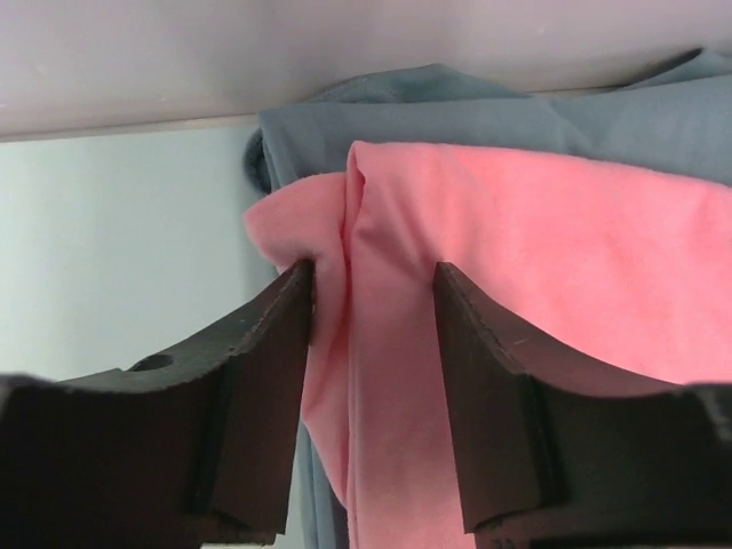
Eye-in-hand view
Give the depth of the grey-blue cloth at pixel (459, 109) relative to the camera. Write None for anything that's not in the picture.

18.4 centimeters

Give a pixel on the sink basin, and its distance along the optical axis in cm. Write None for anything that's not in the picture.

None

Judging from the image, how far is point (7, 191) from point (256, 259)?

10.5 centimeters

